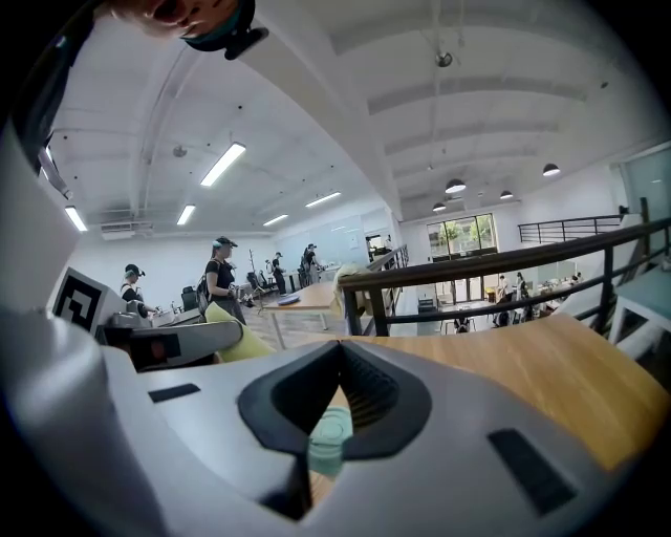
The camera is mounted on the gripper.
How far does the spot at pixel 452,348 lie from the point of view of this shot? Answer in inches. 17.0 inches
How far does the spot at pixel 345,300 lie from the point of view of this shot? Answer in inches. 32.3 inches
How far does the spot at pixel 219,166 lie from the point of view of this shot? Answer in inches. 71.2 inches
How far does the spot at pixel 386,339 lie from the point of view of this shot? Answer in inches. 23.8 inches
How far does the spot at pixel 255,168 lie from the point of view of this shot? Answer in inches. 128.5 inches
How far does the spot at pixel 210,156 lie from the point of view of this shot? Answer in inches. 92.1 inches
